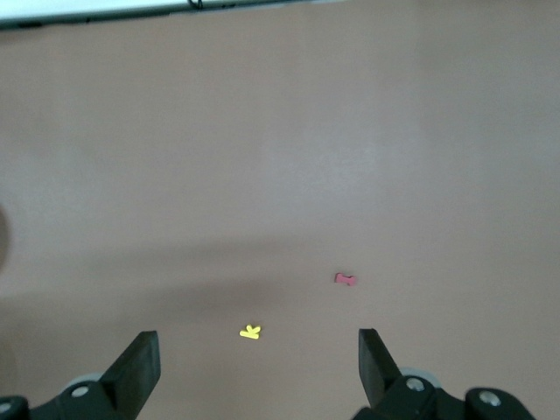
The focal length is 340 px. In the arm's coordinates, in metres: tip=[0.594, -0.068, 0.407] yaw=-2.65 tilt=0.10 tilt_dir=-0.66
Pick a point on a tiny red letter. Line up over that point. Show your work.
Tiny red letter: at (346, 280)
Spot straight below the gripper: (283, 239)
Gap right in the picture ≈ 0.107 m
Gap up in the picture ≈ -0.071 m
Picture right, in the arm's axes = (cos(yaw), sin(yaw)) = (cos(-2.65), sin(-2.65)) = (-0.882, -0.472)
Picture up, in the arm's axes = (-sin(yaw), cos(yaw)) = (0.472, -0.882)
Move = gap right × picture right + gap up × picture up = 0.107 × (-0.882, -0.472) + (-0.071) × (0.472, -0.882) = (-0.128, 0.012) m
Goal = tip + move = (0.594, -0.068) + (-0.128, 0.012) = (0.466, -0.056) m
Length of the move = √((-0.128)² + 0.012²) = 0.129 m
Already lined up (within 0.02 m)? 0.129 ≥ 0.02, so no
